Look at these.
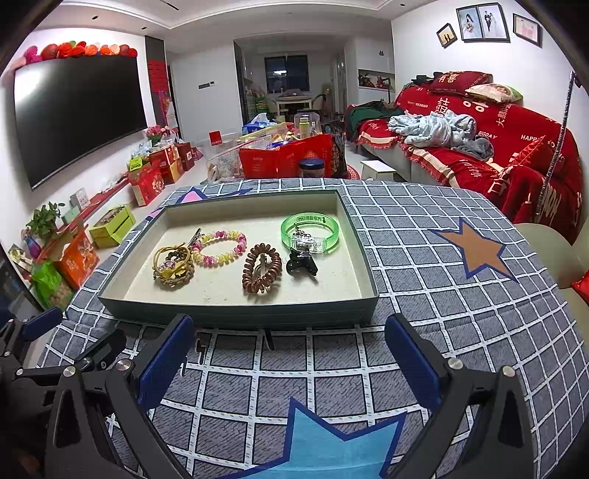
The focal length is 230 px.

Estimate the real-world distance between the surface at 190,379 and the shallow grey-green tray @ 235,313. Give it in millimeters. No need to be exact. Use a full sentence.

The surface at 190,379 and the shallow grey-green tray @ 235,313 are 72 mm apart.

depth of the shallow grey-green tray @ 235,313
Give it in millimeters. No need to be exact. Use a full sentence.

The range from the camera to the shallow grey-green tray @ 235,313 is 179 mm.

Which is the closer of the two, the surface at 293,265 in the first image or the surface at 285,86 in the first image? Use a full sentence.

Between the surface at 293,265 in the first image and the surface at 285,86 in the first image, the lens is nearest to the surface at 293,265 in the first image.

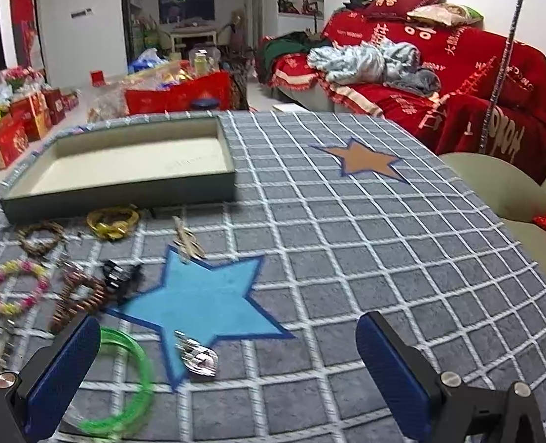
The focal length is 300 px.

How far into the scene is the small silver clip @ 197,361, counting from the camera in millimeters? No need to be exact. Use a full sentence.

The depth of the small silver clip @ 197,361 is 173 mm.

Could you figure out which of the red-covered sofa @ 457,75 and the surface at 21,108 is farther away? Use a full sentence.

As for the red-covered sofa @ 457,75 and the surface at 21,108, the farther away is the surface at 21,108.

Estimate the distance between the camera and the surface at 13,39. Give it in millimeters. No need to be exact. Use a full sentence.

In this image, the depth of the surface at 13,39 is roughly 1917 mm.

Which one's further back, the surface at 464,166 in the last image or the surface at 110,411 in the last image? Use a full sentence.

Looking at the surface at 464,166 in the last image and the surface at 110,411 in the last image, the one further back is the surface at 464,166 in the last image.

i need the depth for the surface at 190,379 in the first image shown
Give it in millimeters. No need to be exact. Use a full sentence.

From the lens, the surface at 190,379 in the first image shown is about 157 mm away.

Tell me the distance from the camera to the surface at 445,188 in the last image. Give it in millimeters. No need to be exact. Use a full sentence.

The camera's distance to the surface at 445,188 in the last image comes out to 401 mm.

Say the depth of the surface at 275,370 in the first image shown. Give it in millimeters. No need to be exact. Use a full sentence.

The surface at 275,370 in the first image shown lies at roughly 164 mm from the camera.

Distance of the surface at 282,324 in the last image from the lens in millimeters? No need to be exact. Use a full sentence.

The depth at the surface at 282,324 in the last image is 208 mm.

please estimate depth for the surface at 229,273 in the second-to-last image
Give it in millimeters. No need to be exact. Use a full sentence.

The surface at 229,273 in the second-to-last image has a depth from the camera of 251 mm.

